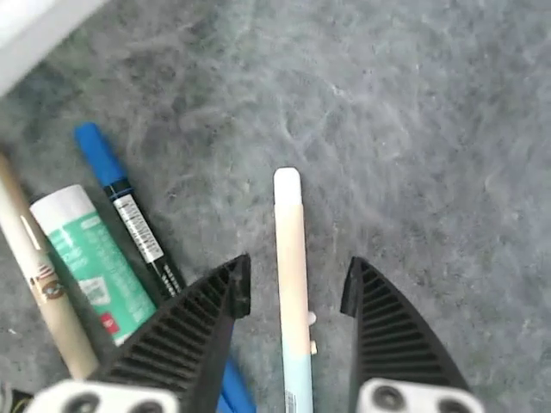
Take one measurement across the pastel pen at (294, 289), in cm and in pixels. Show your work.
Actual size: about 1.3 cm
Edge pixels: (278, 291), (307, 289)
Size in the image = sqrt((307 - 278)^2 + (291 - 289)^2) = 29 px
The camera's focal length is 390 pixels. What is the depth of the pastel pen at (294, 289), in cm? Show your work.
Distance from the camera = focal length * actual size / size in the image = 390 * 1.3 / 29 = 17.5 cm
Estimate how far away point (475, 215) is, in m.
0.182
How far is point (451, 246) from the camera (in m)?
0.182
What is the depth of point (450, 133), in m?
0.178
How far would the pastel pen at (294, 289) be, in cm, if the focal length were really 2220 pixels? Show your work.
Distance from the camera = focal length * actual size / size in the image = 2220 * 1.3 / 29 = 99.5 cm
